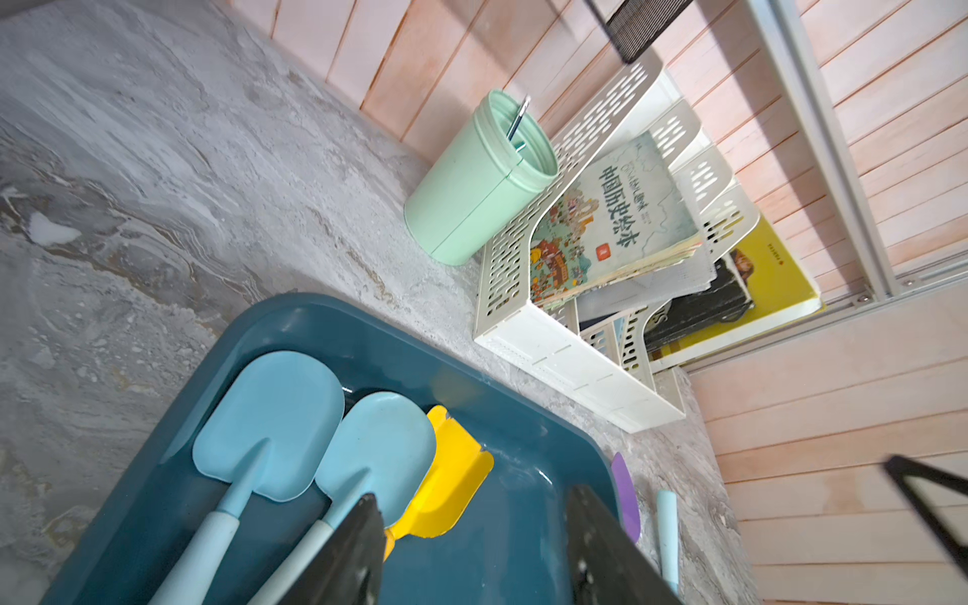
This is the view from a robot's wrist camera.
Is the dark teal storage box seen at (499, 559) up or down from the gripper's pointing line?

down

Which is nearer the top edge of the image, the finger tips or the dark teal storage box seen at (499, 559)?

the finger tips

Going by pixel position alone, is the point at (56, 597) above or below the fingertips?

below

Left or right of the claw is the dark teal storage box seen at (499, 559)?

right

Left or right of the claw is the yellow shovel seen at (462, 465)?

left

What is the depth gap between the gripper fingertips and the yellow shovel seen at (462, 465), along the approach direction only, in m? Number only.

0.138

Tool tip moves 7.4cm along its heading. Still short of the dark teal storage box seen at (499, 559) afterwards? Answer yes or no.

yes

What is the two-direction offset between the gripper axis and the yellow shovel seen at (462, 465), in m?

0.012 to the left / 0.152 down

